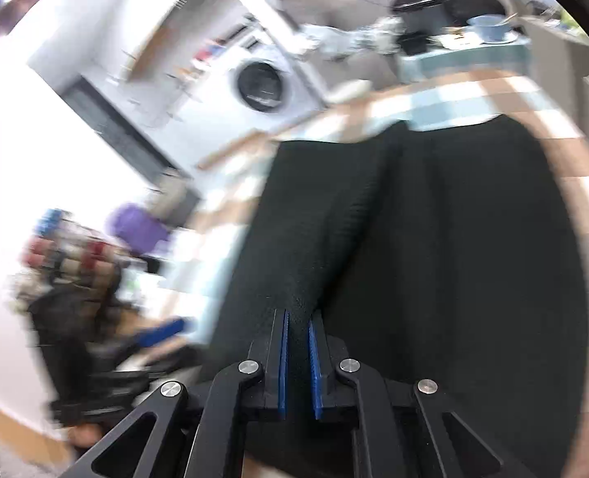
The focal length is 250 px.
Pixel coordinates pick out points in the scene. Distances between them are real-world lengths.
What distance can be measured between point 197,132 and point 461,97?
12.163ft

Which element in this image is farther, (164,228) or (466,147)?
(164,228)

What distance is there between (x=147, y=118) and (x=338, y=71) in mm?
3245

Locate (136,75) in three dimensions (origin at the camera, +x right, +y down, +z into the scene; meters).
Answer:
(-2.567, -2.755, 2.861)

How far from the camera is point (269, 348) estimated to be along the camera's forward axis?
0.305 ft

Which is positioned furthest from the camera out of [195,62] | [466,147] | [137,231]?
[195,62]

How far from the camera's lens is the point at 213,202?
0.617 m

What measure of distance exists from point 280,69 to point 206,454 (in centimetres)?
296.6

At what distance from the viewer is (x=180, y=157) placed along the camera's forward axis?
146.85 inches

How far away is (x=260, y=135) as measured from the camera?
3.139 metres

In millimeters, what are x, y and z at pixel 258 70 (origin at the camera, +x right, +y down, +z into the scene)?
(-387, -1878, 2321)

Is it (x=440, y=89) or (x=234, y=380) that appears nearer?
(x=234, y=380)

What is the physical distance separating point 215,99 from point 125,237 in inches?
85.56

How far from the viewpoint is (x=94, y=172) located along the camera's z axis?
6.267 feet

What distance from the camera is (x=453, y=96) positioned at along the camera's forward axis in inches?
12.72

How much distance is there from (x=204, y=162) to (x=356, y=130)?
3825mm

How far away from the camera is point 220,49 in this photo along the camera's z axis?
2322mm

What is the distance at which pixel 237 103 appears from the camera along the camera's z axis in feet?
9.153

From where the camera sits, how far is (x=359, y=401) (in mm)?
62

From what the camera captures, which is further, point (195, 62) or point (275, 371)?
point (195, 62)

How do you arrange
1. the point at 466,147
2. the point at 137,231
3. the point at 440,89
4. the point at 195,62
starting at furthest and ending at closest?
the point at 195,62
the point at 137,231
the point at 440,89
the point at 466,147

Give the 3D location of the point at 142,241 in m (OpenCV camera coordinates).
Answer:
(-1.190, 0.001, 1.714)

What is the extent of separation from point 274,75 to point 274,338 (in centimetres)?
285.9
